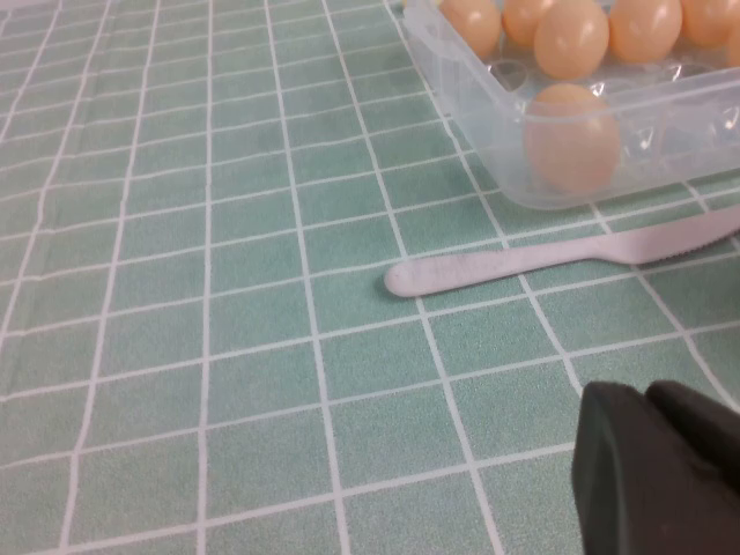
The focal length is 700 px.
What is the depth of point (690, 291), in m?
0.292
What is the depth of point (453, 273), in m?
0.311
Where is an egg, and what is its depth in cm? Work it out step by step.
Pixel: (574, 155)
Edge pixels: (524, 138), (619, 138)
Size in pixels = 619 − 524 = 95 px
Actual size ≈ 4.1 cm
Depth = focal length × actual size ÷ size in pixels = 700 × 4.1 ÷ 95 = 30.2 cm
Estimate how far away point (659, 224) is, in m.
0.323
